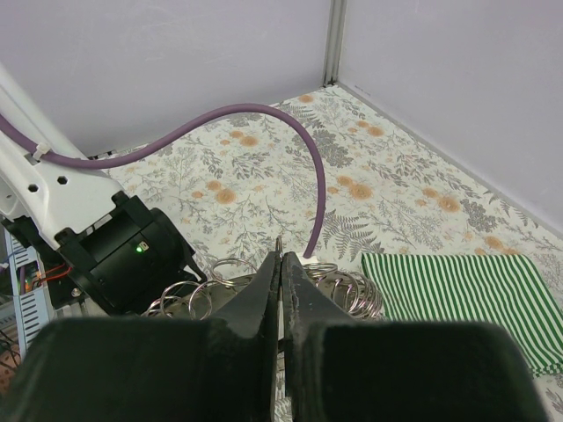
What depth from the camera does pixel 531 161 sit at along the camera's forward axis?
640 millimetres

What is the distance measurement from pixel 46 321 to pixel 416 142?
31.09 inches

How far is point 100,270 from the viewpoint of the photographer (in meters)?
0.248

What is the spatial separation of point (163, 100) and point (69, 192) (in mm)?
626

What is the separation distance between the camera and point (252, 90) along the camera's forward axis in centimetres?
91.8

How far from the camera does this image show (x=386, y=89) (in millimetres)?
874

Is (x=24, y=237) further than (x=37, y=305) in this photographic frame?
No

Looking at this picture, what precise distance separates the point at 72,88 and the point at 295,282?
0.774 m

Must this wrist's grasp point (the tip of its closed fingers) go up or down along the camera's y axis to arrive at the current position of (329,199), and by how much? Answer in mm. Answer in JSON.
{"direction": "up", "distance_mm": 49}

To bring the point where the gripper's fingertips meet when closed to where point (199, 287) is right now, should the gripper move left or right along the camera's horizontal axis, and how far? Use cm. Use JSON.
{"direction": "left", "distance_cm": 6.6}

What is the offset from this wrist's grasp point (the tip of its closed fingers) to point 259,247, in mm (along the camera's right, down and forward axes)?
(-41, 37, 437)

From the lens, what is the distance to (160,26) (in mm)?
699

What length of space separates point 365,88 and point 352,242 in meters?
0.527

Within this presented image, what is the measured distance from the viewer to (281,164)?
0.733 m

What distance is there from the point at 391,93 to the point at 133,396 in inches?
37.01

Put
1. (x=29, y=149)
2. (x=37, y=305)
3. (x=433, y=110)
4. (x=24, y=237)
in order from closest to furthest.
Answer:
(x=29, y=149) < (x=24, y=237) < (x=37, y=305) < (x=433, y=110)

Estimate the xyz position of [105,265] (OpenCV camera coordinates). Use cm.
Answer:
(-13.1, 3.7, 25.0)

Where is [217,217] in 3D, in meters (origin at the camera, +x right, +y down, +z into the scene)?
(-0.122, 0.005, 0.629)

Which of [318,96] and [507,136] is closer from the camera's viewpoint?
[507,136]

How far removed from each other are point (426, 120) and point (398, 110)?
0.087m

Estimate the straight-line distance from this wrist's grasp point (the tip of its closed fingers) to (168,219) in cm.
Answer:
17.6

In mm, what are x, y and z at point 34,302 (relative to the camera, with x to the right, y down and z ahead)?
(-372, 131, 506)

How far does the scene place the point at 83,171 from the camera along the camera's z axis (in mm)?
253

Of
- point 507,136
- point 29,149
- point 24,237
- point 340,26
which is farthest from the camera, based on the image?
point 340,26

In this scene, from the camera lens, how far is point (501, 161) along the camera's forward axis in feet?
2.262

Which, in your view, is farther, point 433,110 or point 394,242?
point 433,110

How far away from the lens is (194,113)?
0.871m
